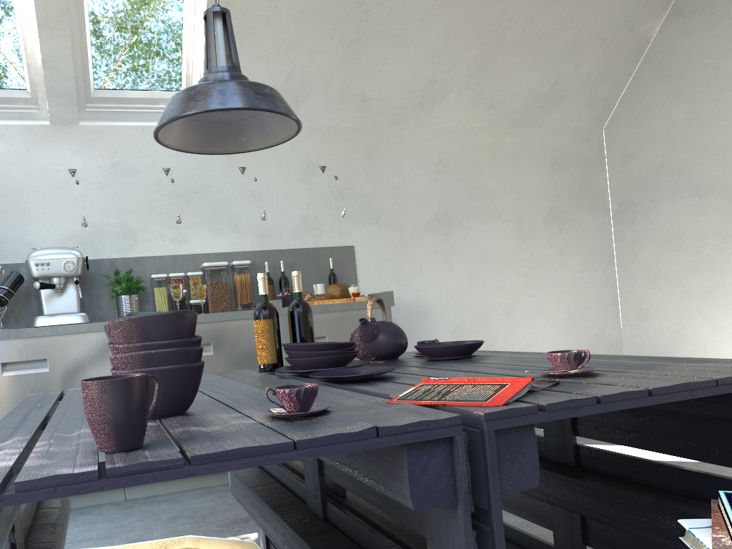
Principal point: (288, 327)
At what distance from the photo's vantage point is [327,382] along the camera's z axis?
1.67m

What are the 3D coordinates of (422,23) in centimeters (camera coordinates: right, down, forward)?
(92, -205, 421)

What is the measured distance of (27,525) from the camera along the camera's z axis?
66.1 inches

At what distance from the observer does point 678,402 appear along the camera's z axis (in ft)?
4.65

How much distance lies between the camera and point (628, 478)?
66.8 inches

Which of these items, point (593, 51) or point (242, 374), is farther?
point (593, 51)

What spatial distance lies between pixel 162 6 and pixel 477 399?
365 cm

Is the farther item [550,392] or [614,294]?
[614,294]

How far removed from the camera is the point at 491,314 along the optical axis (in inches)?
196

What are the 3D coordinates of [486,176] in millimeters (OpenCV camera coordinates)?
(1588, -1208, 4982)

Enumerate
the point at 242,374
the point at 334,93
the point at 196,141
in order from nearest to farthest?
the point at 196,141 < the point at 242,374 < the point at 334,93

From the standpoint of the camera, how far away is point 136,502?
3.61 metres

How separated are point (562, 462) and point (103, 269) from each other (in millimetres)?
3097

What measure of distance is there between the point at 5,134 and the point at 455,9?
307cm

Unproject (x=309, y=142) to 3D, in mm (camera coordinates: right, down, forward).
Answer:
(168, -1348, 4551)

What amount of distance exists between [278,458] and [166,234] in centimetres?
354

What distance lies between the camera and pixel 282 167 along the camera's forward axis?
4488mm

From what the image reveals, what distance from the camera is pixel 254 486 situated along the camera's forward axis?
204 cm

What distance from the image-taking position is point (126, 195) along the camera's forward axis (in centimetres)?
417

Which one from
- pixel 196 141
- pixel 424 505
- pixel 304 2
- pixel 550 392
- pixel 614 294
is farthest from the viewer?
pixel 614 294

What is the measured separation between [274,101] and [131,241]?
8.83 feet

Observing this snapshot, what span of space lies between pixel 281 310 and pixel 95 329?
111 centimetres

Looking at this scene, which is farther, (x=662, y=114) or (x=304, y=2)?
(x=662, y=114)
